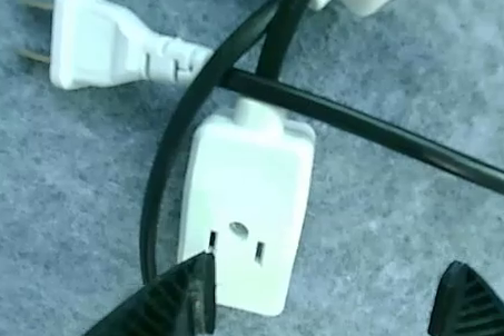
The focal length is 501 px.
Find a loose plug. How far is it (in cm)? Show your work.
Location: (101, 38)
Endpoints: (84, 87), (125, 8)
Span in pixels = √((125 - 84)² + (87 - 8)²) = 89 px
True span ≈ 2.2 cm
Distance from the camera = focal length × true span / span in pixels = 501 × 2.2 / 89 = 12.4 cm
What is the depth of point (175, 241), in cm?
14.8
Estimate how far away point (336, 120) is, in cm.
11.1
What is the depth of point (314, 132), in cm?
13.2
